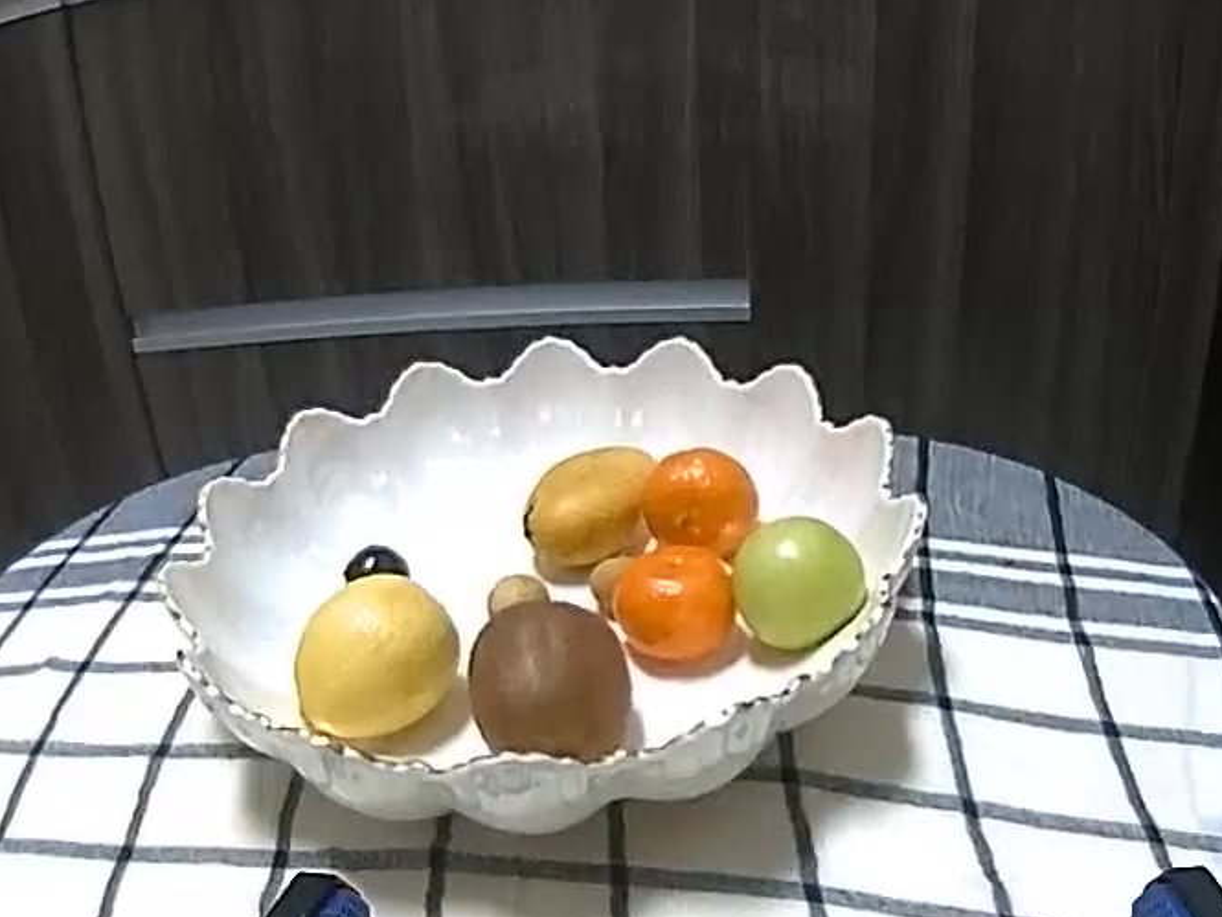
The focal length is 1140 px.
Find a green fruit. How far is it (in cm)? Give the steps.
Position in the image: (798, 574)
Opposite edges: (739, 609), (854, 551)
Span in the image = √((854 − 739)² + (609 − 551)²) = 129 px
Physical span ≈ 4.6 cm
Depth = focal length × physical span / span in the image = 1140 × 4.6 / 129 = 40.7 cm
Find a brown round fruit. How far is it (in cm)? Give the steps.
Position in the image: (543, 673)
Opposite edges: (469, 669), (628, 687)
Span in the image = √((628 − 469)² + (687 − 669)²) = 160 px
Physical span ≈ 5.3 cm
Depth = focal length × physical span / span in the image = 1140 × 5.3 / 160 = 37.8 cm
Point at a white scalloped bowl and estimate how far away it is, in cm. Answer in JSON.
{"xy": [430, 475], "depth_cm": 50.5}
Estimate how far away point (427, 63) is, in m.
0.82
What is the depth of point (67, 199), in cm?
86.2
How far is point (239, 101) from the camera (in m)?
0.83
